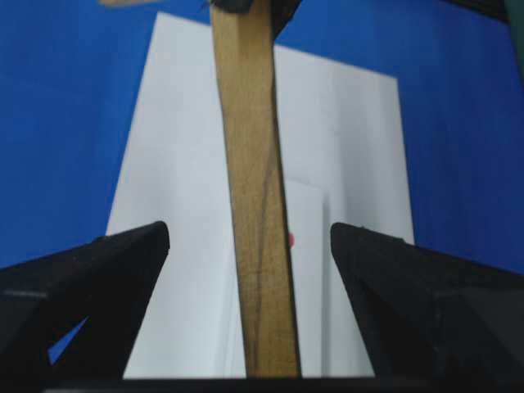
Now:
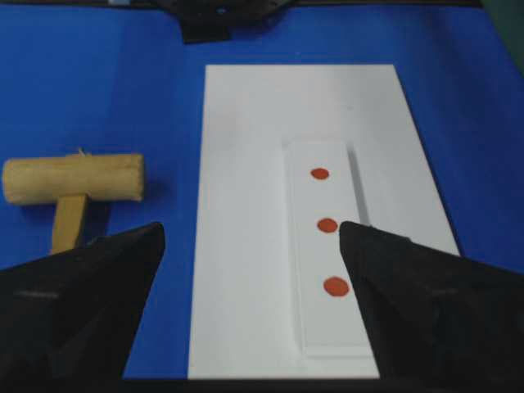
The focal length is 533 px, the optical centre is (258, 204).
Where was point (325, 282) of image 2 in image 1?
out of view
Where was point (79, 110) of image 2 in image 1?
out of view
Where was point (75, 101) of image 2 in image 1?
out of view
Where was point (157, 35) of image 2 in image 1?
out of view
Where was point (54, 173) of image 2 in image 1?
out of view
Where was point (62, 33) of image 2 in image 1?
out of view
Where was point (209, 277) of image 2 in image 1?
out of view
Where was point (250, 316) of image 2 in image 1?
out of view
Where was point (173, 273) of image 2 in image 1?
out of view
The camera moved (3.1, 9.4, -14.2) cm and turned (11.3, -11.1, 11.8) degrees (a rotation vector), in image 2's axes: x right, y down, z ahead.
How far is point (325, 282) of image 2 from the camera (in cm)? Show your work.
In image 1: out of view, so can't triangulate
Depth: about 36.0 cm
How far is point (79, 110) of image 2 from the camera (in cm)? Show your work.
In image 1: out of view, so can't triangulate
Depth: about 48.4 cm
